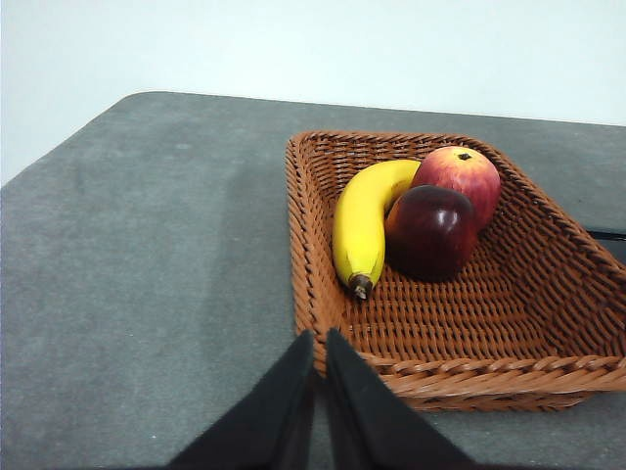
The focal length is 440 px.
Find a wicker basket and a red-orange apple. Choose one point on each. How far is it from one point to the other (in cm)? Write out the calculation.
Wicker basket: at (460, 363), depth ≈ 19.7 cm
Red-orange apple: at (460, 176), depth ≈ 34.0 cm
Difference across the image ≈ 11.1 cm
Depth difference = 34.0 - 19.7 = 14.3 cm
Distance = √(difference across the image² + depth difference²) = √(11.1² + 14.3²) = 18.1 cm
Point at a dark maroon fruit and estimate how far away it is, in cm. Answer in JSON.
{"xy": [430, 230], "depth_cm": 30.1}
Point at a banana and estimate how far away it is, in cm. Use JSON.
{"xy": [364, 220], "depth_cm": 32.1}
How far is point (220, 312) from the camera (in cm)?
30.0
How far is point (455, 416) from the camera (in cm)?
24.5
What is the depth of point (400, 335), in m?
0.280
